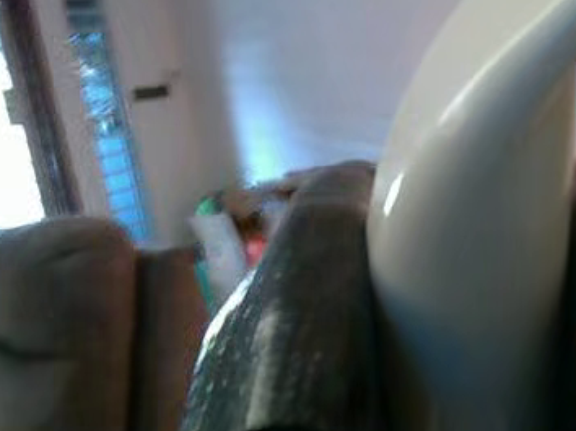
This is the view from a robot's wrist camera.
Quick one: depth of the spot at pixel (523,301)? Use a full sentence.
The camera depth at the spot at pixel (523,301) is 6.1 cm.

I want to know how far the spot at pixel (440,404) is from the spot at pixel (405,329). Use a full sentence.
The spot at pixel (405,329) lies at a distance from the spot at pixel (440,404) of about 0.9 cm.

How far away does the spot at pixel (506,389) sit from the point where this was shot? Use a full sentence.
In this image, the depth of the spot at pixel (506,389) is roughly 6.5 cm.

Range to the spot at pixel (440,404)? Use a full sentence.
The spot at pixel (440,404) sits 6.7 cm from the camera.

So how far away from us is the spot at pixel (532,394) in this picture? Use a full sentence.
Relative to the camera, the spot at pixel (532,394) sits at a depth of 6.6 cm.

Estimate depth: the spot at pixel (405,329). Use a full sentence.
In this image, the depth of the spot at pixel (405,329) is roughly 6.4 cm.

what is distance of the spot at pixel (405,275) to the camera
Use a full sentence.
Measured from the camera, the spot at pixel (405,275) is 6.3 cm away.

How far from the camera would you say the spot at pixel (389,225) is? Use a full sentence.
The z-distance from the camera to the spot at pixel (389,225) is 6.3 cm.

